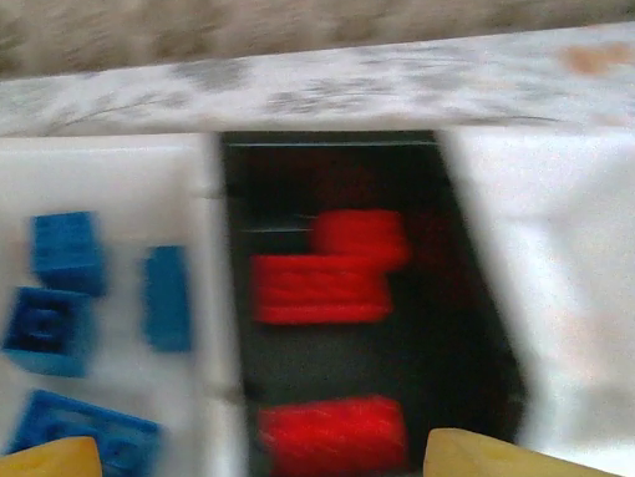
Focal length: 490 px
Q1. In a NumPy image array indexed as img[row, col] with row 0 at the top, is the row index of the blue brick located at (67, 258) larger than that of the blue lego located at (128, 441)?
A1. no

Q2. If a pan meant to centre the blue brick located at (67, 258) went the right way but far too far, which edge of the view would the blue brick located at (67, 258) drift toward, right or left?
A2. right

Q3. Would the NumPy slice img[:, img.shape[1] // 2:] include the blue brick located at (67, 258)?
A3. no

